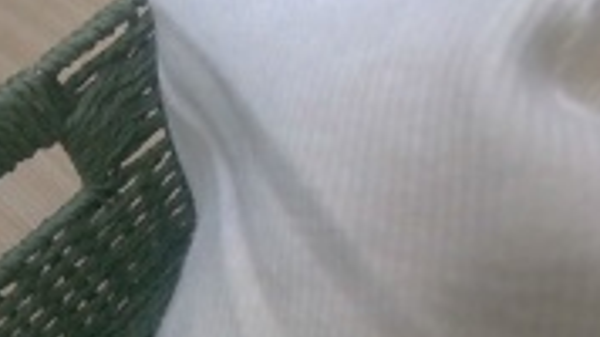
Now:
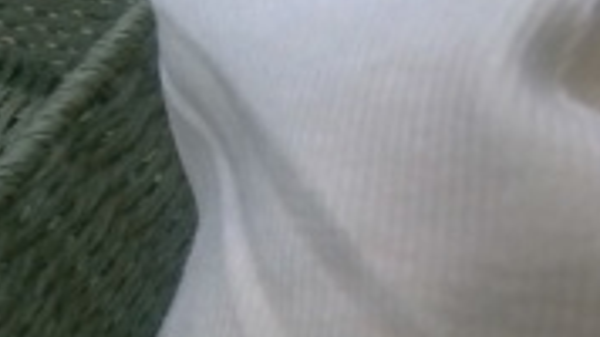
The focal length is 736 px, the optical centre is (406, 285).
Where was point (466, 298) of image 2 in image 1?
moved
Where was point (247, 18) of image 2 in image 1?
moved
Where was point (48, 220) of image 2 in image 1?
out of view
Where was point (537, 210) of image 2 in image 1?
moved
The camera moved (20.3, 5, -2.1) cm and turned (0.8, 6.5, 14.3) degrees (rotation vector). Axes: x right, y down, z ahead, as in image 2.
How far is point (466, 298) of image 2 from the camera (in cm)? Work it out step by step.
Same point in image 1: it moved, so can't triangulate
Depth by eye ≈ 5.8 cm
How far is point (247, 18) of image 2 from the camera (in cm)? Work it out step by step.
Same point in image 1: it moved, so can't triangulate
Depth by eye ≈ 6.5 cm
